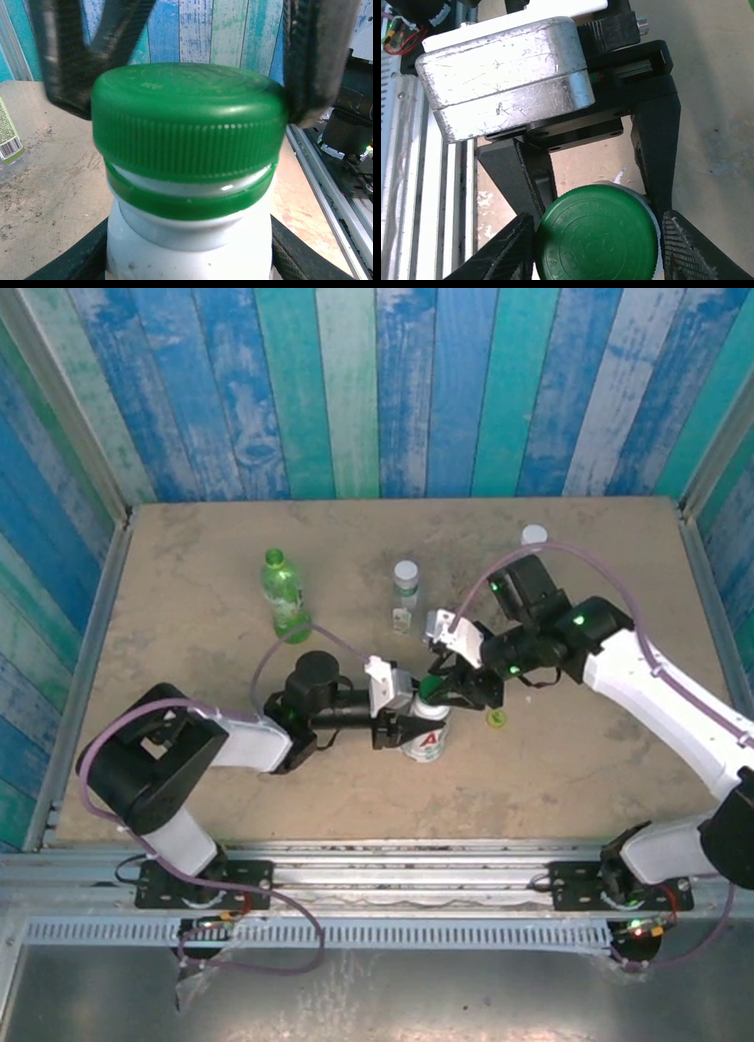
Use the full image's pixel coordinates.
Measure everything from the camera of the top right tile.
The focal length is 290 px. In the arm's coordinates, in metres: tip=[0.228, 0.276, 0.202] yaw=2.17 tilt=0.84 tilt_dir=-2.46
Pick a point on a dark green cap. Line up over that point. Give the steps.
Dark green cap: at (596, 244)
Going straight down, the gripper lands at: (599, 226)
Gap right in the image ≈ 0.000 m
Gap up in the image ≈ -0.005 m
Image right, in the arm's axes = (cos(yaw), sin(yaw)) = (cos(2.17), sin(2.17)) = (-0.564, 0.826)
Image up, in the arm's axes = (-sin(yaw), cos(yaw)) = (-0.826, -0.564)
Move = gap right · image right + gap up · image up = 0.000 · (-0.564, 0.826) + (-0.005) · (-0.826, -0.564) = (0.004, 0.003) m
New position = tip + move = (0.228, 0.276) + (0.004, 0.003) = (0.232, 0.279) m
Length of the move = √(0.004² + 0.003²) = 0.005 m
Lined up before the move (within 0.02 m)? 0.005 < 0.02, so yes
